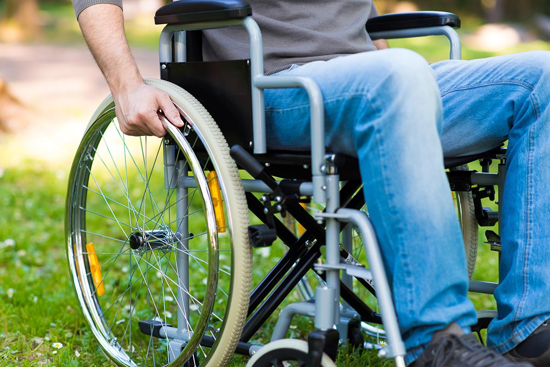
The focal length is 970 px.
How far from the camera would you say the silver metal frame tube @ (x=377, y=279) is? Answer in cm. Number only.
172.1
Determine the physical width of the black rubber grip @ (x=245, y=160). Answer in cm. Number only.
3.0
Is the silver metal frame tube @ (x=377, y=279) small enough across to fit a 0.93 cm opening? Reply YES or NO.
NO
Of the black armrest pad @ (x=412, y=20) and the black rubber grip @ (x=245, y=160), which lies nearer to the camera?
black rubber grip
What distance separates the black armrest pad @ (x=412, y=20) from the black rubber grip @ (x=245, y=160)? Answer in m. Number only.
0.794
